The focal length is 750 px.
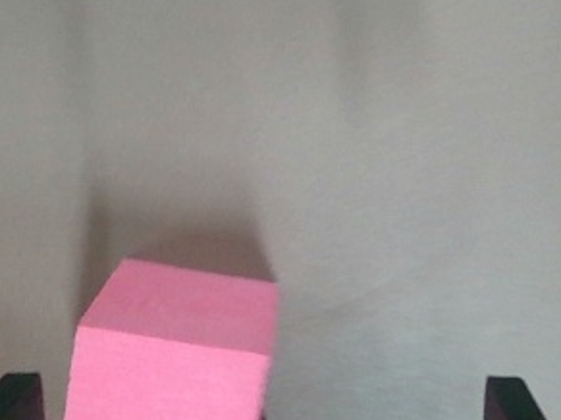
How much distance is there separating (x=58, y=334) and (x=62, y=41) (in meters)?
0.110

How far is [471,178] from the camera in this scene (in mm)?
267

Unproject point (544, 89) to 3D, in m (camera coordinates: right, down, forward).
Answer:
(0.093, -0.043, 0.258)

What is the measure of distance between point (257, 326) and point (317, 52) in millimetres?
95

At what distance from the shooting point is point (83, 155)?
0.273m

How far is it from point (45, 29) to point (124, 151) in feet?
0.167

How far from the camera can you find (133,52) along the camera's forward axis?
0.861 ft

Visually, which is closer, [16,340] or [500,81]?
[500,81]

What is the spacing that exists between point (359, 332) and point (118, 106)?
12.1cm

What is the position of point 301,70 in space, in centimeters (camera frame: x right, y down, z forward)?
(0.8, -5.0, 26.1)

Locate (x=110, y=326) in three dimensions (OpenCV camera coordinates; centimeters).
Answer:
(-4.9, 3.3, 22.4)

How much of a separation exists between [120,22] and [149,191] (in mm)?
62

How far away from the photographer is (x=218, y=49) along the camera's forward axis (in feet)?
0.854

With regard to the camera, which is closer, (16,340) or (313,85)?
(313,85)

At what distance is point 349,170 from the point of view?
0.882ft

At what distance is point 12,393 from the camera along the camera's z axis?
0.474 feet

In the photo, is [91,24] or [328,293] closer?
[91,24]

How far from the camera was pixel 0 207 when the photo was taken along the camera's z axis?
280 mm

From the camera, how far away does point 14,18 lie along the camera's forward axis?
26.2 centimetres

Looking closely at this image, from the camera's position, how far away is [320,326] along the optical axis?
28.5 cm

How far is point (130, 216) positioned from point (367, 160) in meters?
0.089
